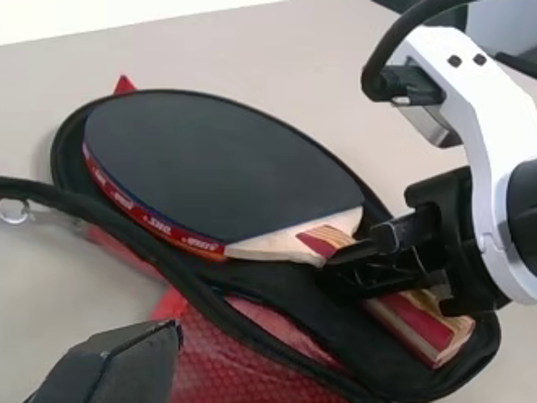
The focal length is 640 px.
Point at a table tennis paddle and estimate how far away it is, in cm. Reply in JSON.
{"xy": [240, 155], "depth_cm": 39.0}
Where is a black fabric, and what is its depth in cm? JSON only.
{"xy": [349, 333], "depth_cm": 29.6}
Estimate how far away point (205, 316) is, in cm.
28.4
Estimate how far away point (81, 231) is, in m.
0.318
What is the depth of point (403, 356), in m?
0.296
